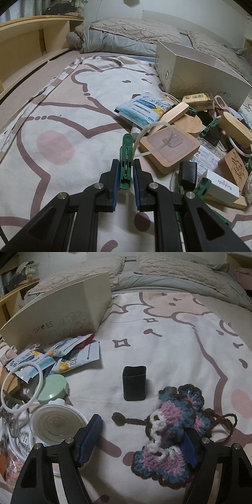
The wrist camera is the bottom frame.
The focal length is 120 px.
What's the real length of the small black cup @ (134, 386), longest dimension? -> 3.6 cm.
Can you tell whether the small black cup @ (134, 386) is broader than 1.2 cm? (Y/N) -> Y.
